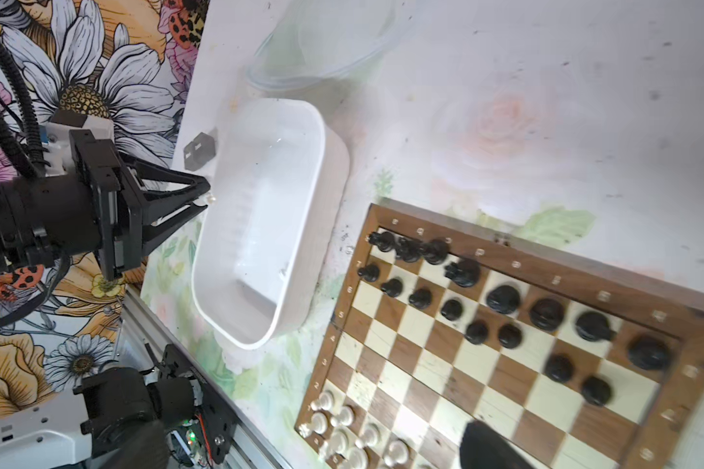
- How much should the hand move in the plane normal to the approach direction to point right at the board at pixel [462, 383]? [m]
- 0.117 m to the right, then 0.110 m down
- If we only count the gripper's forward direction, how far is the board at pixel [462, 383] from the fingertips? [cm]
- around 12.0 cm
